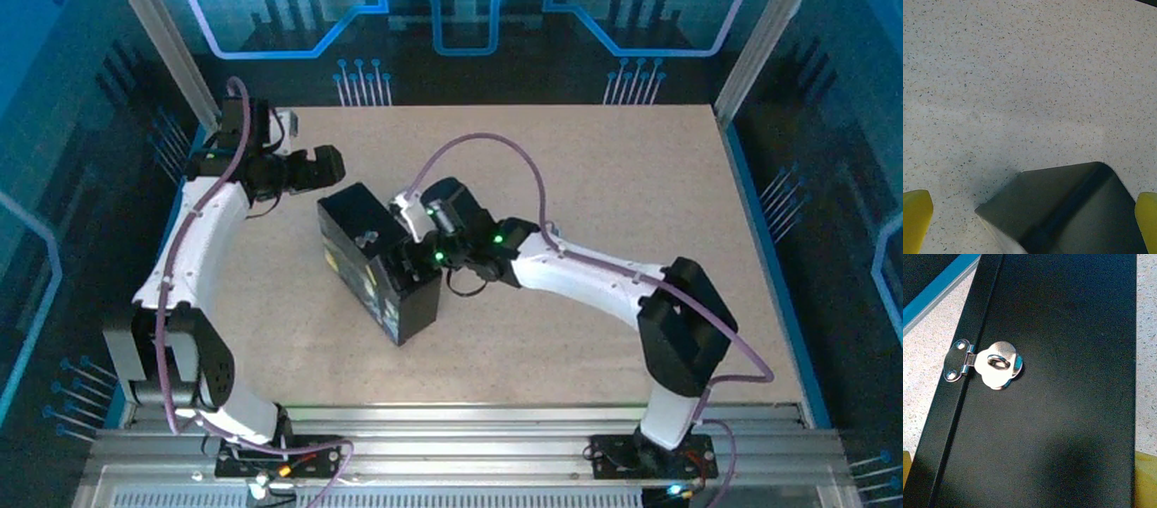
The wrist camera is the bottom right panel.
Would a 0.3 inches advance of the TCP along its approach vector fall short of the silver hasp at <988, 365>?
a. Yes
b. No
a. Yes
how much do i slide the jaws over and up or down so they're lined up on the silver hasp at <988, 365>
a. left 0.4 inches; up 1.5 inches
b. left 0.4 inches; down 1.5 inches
a. left 0.4 inches; up 1.5 inches
